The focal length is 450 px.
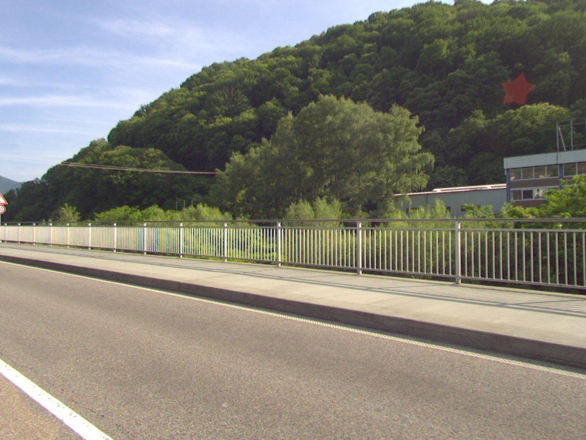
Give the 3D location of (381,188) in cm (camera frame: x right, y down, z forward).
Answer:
(1544, -535, 7744)

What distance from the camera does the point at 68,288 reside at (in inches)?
415

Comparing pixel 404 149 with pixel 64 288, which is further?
pixel 404 149

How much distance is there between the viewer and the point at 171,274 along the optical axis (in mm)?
11399

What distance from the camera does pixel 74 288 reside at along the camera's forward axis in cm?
1058

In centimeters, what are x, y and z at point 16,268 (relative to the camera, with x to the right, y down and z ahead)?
(-898, 152, 1554)

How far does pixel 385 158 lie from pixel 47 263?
68217 mm

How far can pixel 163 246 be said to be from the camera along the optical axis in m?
15.7

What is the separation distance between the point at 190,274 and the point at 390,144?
7013 centimetres

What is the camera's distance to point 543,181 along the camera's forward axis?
5119 cm

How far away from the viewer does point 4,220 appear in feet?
99.9

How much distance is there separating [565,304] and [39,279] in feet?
95.0

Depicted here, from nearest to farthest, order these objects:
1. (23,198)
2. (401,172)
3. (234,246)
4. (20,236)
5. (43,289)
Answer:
(43,289) < (234,246) < (20,236) < (23,198) < (401,172)

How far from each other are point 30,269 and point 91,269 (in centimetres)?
370

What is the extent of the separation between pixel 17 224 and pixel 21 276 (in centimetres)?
1605

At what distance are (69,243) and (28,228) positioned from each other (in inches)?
218

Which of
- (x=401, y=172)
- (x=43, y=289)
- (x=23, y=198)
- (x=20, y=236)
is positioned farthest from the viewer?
(x=401, y=172)

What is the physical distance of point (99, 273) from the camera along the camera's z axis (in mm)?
12247

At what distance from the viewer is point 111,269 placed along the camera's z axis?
497 inches

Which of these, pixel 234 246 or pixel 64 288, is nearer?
pixel 64 288

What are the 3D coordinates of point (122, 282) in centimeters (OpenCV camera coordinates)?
(-402, 143, 1119)

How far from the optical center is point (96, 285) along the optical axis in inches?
437
